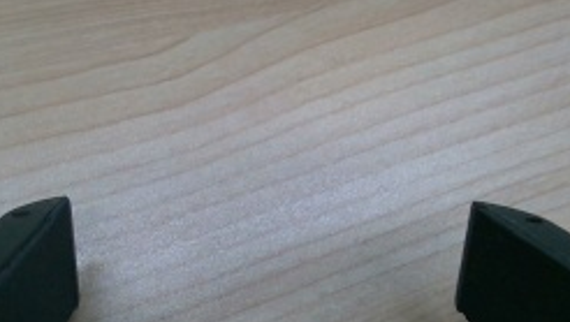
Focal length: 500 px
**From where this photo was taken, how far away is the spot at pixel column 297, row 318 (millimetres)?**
103 millimetres

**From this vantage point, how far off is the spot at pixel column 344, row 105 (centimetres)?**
13.6 centimetres

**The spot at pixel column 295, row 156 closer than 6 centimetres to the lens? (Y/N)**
N

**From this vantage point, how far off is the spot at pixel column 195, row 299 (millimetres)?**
101 millimetres

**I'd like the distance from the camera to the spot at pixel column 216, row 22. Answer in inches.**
5.7 inches

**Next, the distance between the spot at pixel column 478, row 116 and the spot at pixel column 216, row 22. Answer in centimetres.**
7.5 centimetres

